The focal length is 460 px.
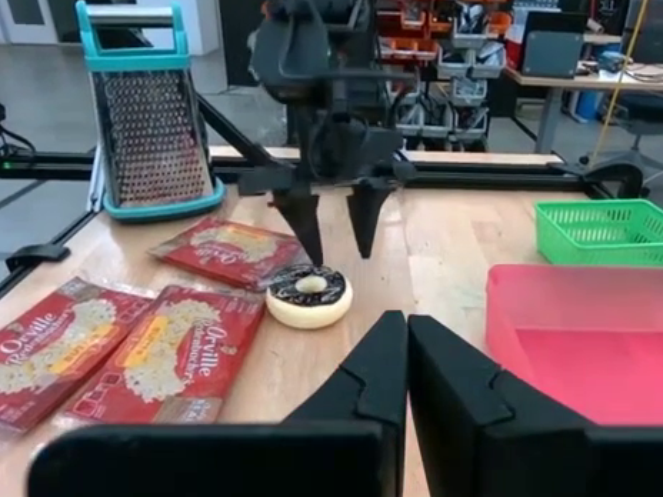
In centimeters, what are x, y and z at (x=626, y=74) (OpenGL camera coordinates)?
(140.3, 82.6, -210.7)

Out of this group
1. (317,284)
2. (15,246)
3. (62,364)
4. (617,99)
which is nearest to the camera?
(62,364)

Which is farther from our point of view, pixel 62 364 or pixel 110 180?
pixel 110 180

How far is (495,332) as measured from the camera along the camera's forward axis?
376mm

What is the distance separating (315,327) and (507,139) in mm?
3315

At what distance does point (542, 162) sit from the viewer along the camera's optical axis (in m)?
0.82

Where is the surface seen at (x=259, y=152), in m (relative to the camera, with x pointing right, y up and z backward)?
(-0.111, 0.149, -0.725)

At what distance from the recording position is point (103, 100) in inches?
22.41

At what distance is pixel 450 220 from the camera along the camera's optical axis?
63.2 cm

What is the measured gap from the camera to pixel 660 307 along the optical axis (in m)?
0.41

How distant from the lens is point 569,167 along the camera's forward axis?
74.2cm

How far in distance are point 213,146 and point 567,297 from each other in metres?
0.66

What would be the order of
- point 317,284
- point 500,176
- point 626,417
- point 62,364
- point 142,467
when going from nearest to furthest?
point 142,467 < point 626,417 < point 62,364 < point 317,284 < point 500,176

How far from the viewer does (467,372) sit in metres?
0.07

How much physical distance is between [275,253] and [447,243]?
0.22 metres

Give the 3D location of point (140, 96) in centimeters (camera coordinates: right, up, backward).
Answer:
(-23.1, 18.5, -57.6)

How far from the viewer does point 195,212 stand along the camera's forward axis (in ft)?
2.12

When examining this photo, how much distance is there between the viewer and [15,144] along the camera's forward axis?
799mm

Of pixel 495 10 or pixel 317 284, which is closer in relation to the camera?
pixel 317 284

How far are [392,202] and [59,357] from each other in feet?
1.50

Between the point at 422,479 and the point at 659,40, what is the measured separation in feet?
10.77

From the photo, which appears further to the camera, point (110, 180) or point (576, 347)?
point (110, 180)

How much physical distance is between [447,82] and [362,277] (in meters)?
2.02
